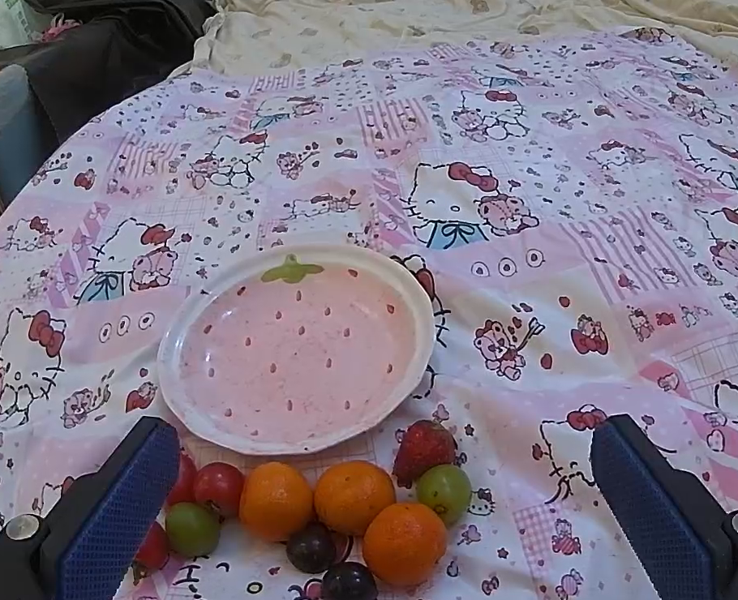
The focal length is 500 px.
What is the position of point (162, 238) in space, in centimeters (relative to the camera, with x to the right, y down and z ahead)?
(-20.2, -5.8, 45.8)

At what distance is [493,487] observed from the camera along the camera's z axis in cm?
25.8

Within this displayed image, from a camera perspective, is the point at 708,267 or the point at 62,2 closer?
the point at 708,267

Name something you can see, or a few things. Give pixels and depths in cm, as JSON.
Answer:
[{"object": "pink cartoon-print quilt", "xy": [650, 242], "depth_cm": 35.6}, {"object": "pink strawberry-pattern plate", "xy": [298, 360], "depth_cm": 35.9}]

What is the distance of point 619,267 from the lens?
34.0 cm

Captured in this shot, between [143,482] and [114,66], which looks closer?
[143,482]

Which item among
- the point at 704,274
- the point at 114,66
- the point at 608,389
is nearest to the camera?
the point at 608,389

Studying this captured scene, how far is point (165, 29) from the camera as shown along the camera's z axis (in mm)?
1029

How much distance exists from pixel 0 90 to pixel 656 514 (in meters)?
0.773

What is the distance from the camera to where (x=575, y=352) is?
0.313 m

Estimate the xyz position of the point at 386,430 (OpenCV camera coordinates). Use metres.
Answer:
(0.010, 0.080, 0.300)

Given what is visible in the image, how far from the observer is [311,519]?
248 millimetres

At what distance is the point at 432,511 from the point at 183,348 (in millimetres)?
220

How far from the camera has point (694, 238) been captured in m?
0.352

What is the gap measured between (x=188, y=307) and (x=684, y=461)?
0.357m

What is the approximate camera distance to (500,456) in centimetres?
26.9

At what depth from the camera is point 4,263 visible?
1.396 feet

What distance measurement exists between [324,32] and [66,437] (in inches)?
41.01
